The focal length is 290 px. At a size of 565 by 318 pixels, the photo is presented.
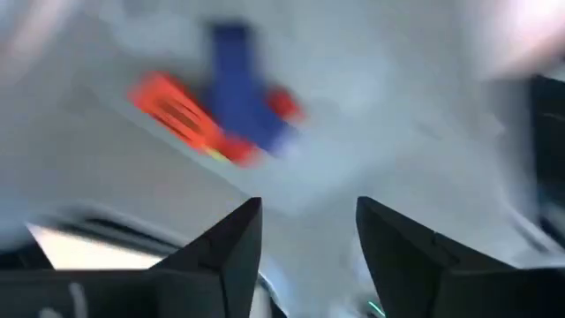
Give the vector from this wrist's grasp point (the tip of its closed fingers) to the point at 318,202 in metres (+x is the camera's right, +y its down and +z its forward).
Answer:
(0.016, 0.013, 0.117)

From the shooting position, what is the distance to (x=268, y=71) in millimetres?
146

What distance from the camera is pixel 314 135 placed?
0.182 meters

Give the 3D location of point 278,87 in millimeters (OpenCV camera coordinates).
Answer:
(-3, -40, 153)

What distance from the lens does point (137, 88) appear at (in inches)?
5.45

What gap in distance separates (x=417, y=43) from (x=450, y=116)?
6.9 cm

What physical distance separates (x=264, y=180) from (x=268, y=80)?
77 millimetres

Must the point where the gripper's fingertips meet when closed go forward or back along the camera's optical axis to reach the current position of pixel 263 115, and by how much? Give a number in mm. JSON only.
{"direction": "forward", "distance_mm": 45}

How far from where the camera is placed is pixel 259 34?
0.432ft

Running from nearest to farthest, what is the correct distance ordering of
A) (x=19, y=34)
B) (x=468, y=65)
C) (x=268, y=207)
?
1. (x=19, y=34)
2. (x=468, y=65)
3. (x=268, y=207)

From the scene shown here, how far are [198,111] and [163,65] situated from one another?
0.085 ft

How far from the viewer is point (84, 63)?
0.126m

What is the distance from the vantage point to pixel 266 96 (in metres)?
0.154

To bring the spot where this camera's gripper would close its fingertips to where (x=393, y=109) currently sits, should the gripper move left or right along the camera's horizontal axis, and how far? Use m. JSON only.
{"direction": "right", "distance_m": 0.058}

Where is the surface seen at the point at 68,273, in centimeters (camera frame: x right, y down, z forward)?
(-2.7, 1.4, 3.5)

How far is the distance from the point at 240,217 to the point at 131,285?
0.167 feet

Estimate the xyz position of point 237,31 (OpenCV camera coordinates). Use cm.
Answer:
(-2.1, -5.9, 12.8)

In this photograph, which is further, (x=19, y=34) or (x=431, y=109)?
(x=431, y=109)

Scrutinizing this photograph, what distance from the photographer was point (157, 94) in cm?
13.3

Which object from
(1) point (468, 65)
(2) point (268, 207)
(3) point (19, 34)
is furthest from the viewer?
(2) point (268, 207)

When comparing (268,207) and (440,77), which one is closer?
(440,77)

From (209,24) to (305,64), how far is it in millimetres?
50

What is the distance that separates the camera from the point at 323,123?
0.577ft

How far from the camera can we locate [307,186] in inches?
8.39

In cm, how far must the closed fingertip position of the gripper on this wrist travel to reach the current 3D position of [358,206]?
1.8

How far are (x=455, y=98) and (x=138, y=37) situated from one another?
186 millimetres

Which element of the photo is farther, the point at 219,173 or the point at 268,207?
the point at 268,207
